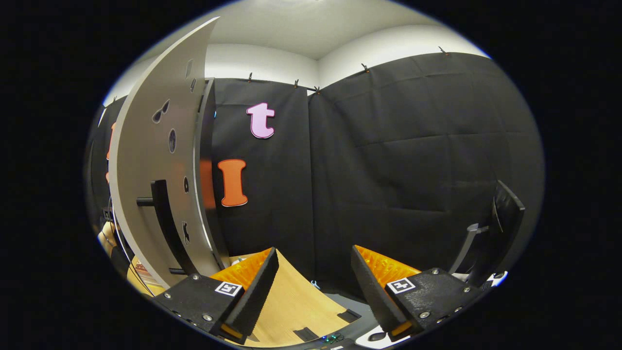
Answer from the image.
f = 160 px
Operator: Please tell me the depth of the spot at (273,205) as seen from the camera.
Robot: 983 mm
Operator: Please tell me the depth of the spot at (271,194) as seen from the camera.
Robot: 975 mm
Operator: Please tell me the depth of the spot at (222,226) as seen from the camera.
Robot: 805 mm
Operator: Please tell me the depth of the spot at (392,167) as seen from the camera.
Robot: 651 mm
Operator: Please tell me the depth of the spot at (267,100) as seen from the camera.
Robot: 925 mm
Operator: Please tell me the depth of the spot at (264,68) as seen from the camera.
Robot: 1206 mm
